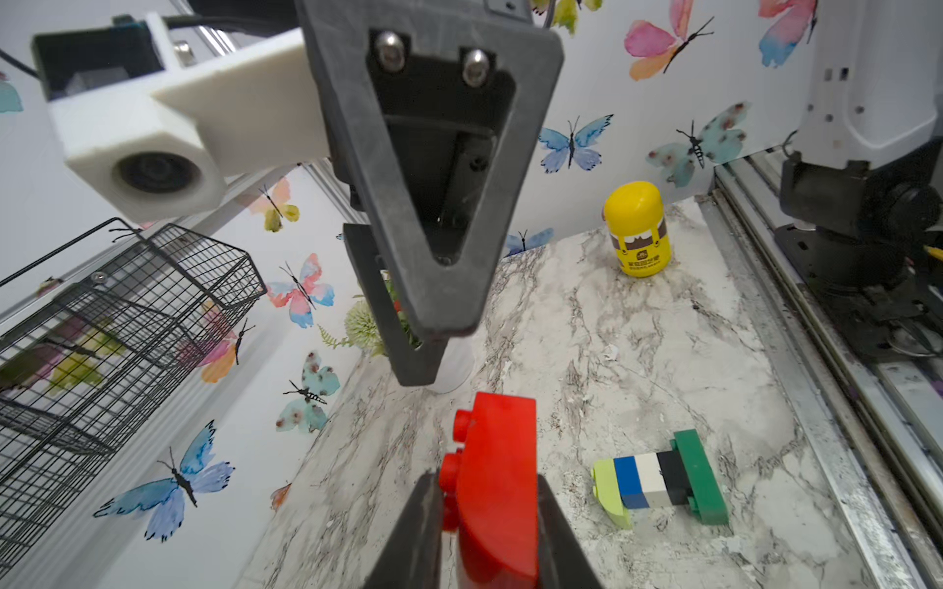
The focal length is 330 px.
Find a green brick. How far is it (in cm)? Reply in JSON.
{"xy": [708, 508], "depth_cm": 26.3}
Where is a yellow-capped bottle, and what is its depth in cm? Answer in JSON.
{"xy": [633, 211], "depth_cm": 44.7}
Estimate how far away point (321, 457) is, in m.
0.58
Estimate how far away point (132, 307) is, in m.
0.43
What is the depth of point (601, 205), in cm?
69.2
